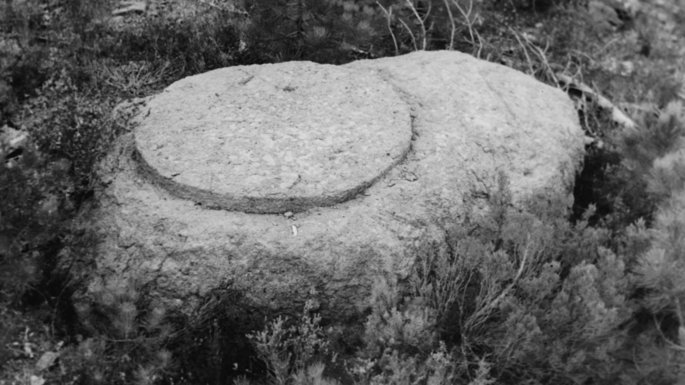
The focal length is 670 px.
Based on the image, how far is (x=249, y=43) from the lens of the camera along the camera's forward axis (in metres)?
5.22

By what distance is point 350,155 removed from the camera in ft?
13.3

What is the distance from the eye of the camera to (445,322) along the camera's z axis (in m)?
3.77

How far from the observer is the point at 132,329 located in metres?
3.42

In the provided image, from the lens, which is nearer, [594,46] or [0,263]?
[0,263]

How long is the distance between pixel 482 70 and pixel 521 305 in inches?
84.1

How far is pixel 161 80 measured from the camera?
5.03 metres

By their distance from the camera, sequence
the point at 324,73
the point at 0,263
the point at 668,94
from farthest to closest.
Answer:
the point at 668,94
the point at 324,73
the point at 0,263

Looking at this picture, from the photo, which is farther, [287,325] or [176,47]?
[176,47]

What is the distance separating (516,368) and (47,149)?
10.2 ft

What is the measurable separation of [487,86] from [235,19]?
2050 mm

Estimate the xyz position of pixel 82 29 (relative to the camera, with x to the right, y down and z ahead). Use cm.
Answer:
(-202, -127, 522)

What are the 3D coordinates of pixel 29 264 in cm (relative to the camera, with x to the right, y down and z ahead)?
(-157, 36, 337)

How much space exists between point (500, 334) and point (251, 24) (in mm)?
2952

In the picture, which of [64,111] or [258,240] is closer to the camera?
[258,240]

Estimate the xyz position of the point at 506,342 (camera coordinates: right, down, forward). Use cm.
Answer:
(85, 78, 352)

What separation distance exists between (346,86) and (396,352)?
2078mm

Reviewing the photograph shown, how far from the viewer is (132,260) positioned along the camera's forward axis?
366cm

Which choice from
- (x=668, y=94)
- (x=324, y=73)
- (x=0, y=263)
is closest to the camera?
(x=0, y=263)

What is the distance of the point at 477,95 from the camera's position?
4.73 metres

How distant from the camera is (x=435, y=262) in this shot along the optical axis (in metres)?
3.82

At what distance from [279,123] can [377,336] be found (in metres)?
1.55

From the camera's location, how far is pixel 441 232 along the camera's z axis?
12.9ft
